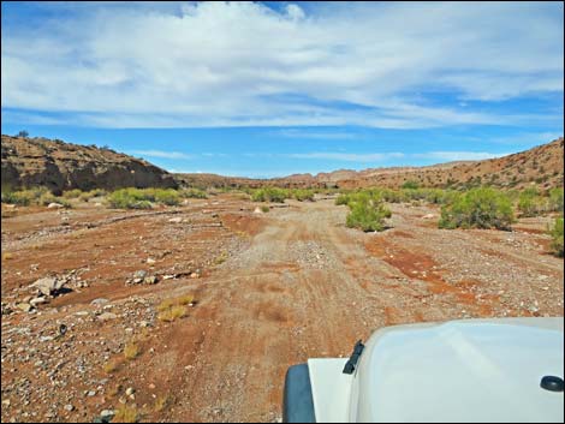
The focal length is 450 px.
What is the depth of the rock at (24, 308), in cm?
516.8
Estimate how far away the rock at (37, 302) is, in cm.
535.2
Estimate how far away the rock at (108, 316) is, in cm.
477.3
